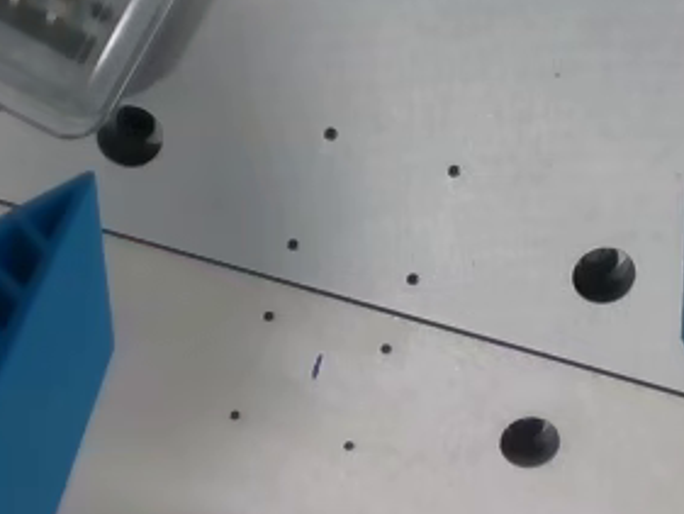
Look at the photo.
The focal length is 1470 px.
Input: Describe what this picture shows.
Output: A grey metal surface with large and small round holes and a dark seam across it is seen up close, with a clear container at the top left and a blue part at the left edge.
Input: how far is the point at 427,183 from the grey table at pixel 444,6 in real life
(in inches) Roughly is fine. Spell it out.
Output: two inches
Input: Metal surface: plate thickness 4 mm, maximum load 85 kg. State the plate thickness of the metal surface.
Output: The plate thickness of the metal surface is 4 mm.
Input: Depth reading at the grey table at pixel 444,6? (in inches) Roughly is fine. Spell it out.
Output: fifteen inches
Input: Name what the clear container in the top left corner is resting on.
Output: the grey metal surface
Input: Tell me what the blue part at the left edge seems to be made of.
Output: It seems to be made of plastic.
